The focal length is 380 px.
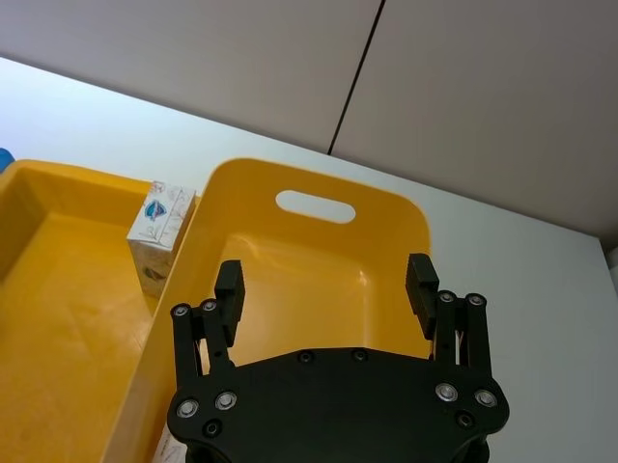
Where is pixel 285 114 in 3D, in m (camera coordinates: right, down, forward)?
(-0.032, -0.148, 0.482)

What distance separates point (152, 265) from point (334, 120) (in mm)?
282

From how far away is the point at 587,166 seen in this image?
440mm

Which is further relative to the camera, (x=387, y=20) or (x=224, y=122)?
(x=224, y=122)

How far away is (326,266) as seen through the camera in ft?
1.399

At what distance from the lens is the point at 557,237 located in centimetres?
53.6

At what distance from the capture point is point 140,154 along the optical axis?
0.449m

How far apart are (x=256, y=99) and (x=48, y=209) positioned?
26.0 centimetres

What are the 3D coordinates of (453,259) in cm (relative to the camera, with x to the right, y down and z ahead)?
(18.0, 3.7, 47.8)

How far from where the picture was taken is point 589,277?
51.5cm

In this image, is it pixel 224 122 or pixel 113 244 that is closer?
pixel 113 244

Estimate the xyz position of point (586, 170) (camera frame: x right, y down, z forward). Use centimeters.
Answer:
(32.7, -7.2, 44.5)

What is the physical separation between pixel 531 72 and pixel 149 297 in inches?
17.03

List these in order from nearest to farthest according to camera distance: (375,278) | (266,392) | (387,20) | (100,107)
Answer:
(266,392) < (387,20) < (375,278) < (100,107)

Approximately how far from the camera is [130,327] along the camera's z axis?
34.3cm

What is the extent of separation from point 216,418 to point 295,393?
0.074 ft

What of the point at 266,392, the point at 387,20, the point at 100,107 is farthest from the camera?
the point at 100,107

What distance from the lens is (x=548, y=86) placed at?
0.377m

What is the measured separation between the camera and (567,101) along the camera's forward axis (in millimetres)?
384

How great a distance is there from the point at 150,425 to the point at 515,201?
49.9 cm

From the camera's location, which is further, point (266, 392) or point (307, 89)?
point (307, 89)

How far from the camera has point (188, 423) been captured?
0.102 meters

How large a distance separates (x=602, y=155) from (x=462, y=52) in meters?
0.208
